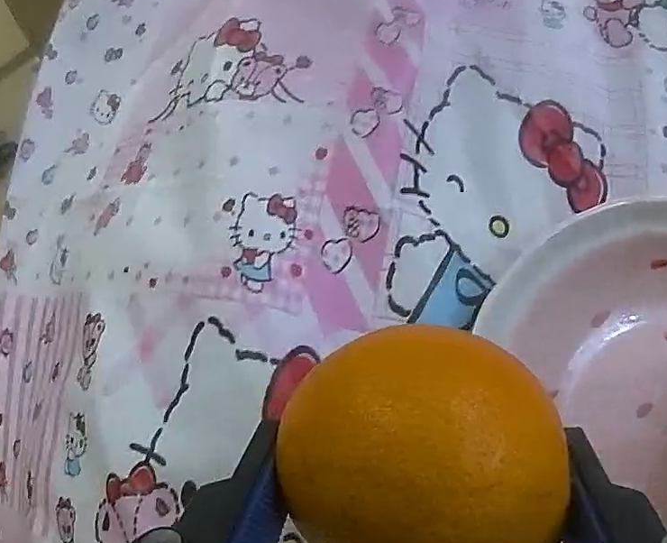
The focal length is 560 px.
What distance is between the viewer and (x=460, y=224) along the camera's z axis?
0.215 metres

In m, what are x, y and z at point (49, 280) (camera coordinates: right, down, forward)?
(-0.136, 0.003, 0.239)

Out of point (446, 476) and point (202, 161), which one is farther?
point (202, 161)

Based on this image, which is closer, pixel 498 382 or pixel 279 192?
pixel 498 382

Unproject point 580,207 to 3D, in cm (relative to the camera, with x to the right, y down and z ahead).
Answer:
(10.5, -2.8, 22.1)

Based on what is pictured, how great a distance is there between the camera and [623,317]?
0.204m

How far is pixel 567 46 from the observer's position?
0.251 m

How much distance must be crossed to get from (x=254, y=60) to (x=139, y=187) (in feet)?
0.240

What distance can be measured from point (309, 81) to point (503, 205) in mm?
97

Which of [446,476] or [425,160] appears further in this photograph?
[425,160]

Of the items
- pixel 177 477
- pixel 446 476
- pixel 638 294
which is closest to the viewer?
pixel 446 476

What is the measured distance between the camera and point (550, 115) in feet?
0.773

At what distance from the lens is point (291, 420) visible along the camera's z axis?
9.7 cm

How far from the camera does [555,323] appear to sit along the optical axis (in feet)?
0.643

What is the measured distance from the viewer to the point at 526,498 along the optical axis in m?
0.080

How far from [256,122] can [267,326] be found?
3.32 inches

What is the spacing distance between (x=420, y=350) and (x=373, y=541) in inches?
1.32

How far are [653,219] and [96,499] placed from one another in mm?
239

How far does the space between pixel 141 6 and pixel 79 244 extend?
0.133 meters

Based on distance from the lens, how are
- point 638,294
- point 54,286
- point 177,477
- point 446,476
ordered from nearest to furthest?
point 446,476
point 177,477
point 638,294
point 54,286

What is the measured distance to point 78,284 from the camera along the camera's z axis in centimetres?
21.7

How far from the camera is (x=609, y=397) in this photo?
7.57 inches

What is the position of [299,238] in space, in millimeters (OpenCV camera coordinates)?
(-12, -12, 199)
